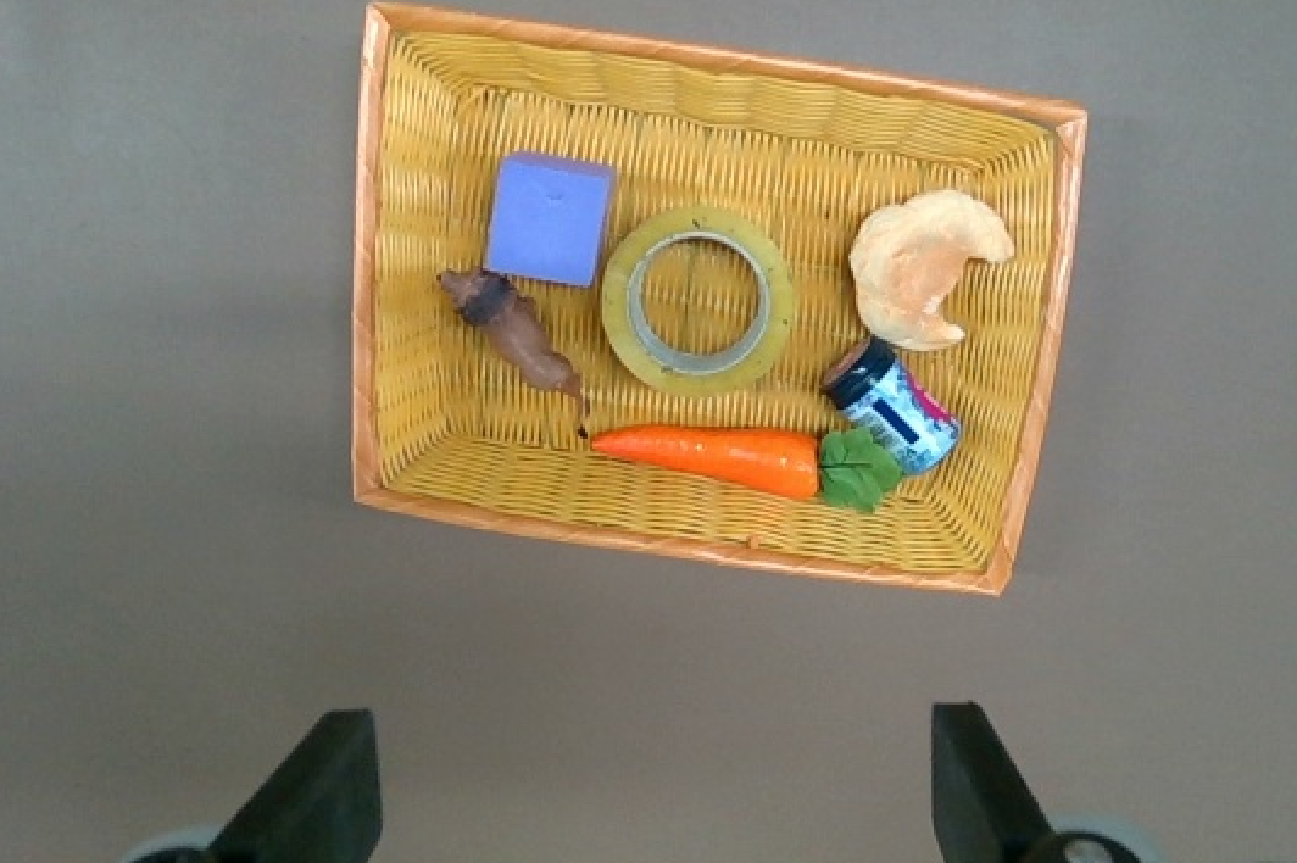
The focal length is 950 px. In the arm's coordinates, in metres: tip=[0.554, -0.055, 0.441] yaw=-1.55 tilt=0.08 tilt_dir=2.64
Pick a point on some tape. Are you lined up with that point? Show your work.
Tape: at (691, 374)
Where the gripper would land: (722, 346)
Error right in the picture: about -0.018 m
Error up in the picture: about -0.014 m
Picture right, in the arm's axes = (cos(yaw), sin(yaw)) = (cos(-1.55), sin(-1.55)) = (0.021, -1.000)
Picture up, in the arm's axes = (-sin(yaw), cos(yaw)) = (1.000, 0.021)
Move = error right * picture right + error up * picture up = -0.018 * (0.021, -1.000) + (-0.014) * (1.000, 0.021) = (-0.014, 0.018) m
New position = tip + move = (0.554, -0.055) + (-0.014, 0.018) = (0.540, -0.037) m
Distance to move = sqrt((-0.014)^2 + 0.018^2) = 0.023 m
Lined up (within 0.02 m)? 0.023 >= 0.02, so no
